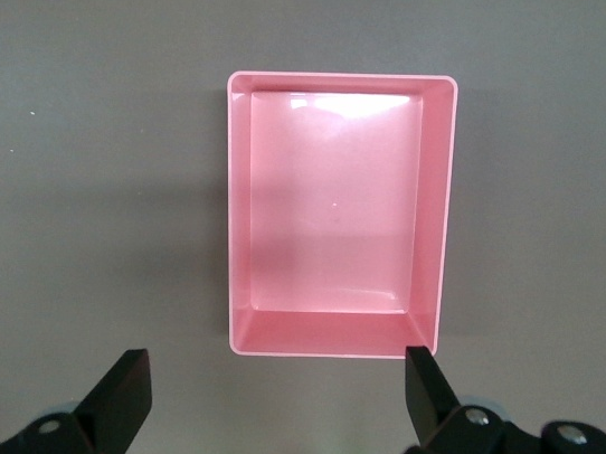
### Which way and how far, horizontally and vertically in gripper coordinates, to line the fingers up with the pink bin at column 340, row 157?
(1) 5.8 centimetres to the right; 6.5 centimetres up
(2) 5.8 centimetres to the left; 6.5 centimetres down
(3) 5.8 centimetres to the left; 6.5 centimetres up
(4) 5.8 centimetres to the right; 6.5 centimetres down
1

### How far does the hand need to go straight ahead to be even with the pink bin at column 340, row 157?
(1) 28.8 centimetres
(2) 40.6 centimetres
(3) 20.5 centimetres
2

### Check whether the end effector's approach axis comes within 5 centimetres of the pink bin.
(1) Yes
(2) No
2

